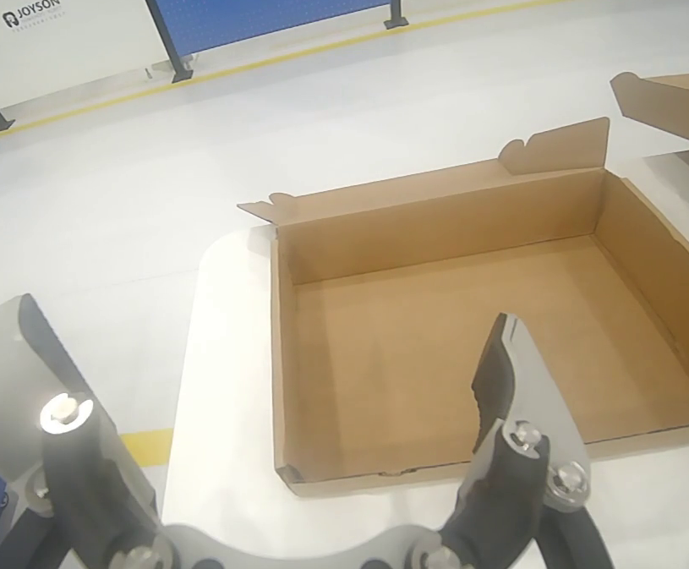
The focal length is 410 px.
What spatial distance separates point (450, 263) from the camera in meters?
0.418

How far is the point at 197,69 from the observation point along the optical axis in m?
2.771

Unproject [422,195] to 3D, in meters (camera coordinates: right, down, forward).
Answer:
(0.074, -0.085, 0.403)

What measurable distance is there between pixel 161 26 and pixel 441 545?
10.496ft

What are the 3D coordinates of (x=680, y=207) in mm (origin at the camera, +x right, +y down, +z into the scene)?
(341, -78, 436)

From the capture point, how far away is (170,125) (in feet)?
7.486

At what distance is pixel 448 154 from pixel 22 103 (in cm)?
311.5

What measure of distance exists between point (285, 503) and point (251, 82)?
266.4 cm

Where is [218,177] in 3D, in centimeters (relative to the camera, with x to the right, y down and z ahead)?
(-58.3, -49.6, 184.3)

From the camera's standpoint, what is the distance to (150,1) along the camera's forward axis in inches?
93.05

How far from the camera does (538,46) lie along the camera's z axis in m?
2.232

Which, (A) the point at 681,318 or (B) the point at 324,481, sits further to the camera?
(A) the point at 681,318

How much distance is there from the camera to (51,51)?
96.67 inches

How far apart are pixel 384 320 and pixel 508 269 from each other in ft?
0.429

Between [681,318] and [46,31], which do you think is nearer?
[681,318]

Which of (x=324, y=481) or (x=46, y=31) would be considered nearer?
(x=324, y=481)

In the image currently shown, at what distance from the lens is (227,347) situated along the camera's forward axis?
0.381 m

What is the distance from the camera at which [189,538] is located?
0.062m

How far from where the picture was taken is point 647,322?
1.144 ft

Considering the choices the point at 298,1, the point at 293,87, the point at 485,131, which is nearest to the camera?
the point at 485,131

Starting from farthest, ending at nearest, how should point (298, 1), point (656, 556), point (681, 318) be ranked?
point (298, 1)
point (681, 318)
point (656, 556)

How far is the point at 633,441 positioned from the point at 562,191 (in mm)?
232

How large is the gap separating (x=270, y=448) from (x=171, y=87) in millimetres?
3001
